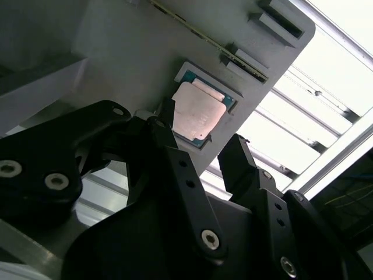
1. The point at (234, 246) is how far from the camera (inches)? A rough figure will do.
3 inches.
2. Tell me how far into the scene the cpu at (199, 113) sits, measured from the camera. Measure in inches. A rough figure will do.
7 inches.
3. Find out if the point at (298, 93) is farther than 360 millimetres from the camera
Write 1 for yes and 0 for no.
0
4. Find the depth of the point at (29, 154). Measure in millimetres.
66 millimetres.
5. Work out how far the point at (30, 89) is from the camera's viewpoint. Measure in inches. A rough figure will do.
5 inches.
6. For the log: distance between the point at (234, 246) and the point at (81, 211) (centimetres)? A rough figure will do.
25 centimetres.
